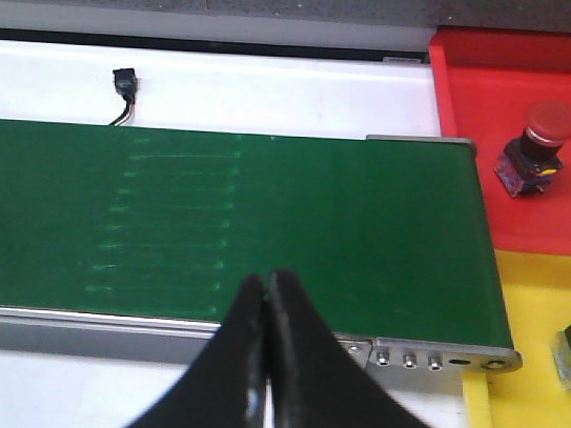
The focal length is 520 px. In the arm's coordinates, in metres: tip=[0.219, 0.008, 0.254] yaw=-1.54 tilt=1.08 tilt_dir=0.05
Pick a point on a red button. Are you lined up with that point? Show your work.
Red button: at (553, 120)
Going straight down, the gripper lands: below the picture
Offset right in the picture ≈ 0.194 m
Offset up in the picture ≈ 0.221 m
Picture right, in the arm's axes = (cos(yaw), sin(yaw)) = (cos(-1.54), sin(-1.54)) = (0.031, -1.000)
Picture up, in the arm's axes = (-sin(yaw), cos(yaw)) = (1.000, 0.031)
Move = offset right × picture right + offset up × picture up = 0.194 × (0.031, -1.000) + 0.221 × (1.000, 0.031) = (0.227, -0.187) m
Goal = tip + move = (0.219, 0.008) + (0.227, -0.187) = (0.446, -0.179) m
Distance to move = √(0.227² + (-0.187)²) = 0.294 m
Lined up (within 0.02 m)? 0.294 ≥ 0.02, so no
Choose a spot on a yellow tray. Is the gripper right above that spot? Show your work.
Yellow tray: at (553, 291)
Going straight down, the gripper lands: below the picture
Offset right in the picture ≈ 0.187 m
Offset up in the picture ≈ 0.128 m
Picture right, in the arm's axes = (cos(yaw), sin(yaw)) = (cos(-1.54), sin(-1.54)) = (0.031, -1.000)
Picture up, in the arm's axes = (-sin(yaw), cos(yaw)) = (1.000, 0.031)
Move = offset right × picture right + offset up × picture up = 0.187 × (0.031, -1.000) + 0.128 × (1.000, 0.031) = (0.134, -0.183) m
Goal = tip + move = (0.219, 0.008) + (0.134, -0.183) = (0.353, -0.175) m
Distance to move = √(0.134² + (-0.183)²) = 0.227 m
Lined up (within 0.02 m)? 0.227 ≥ 0.02, so no
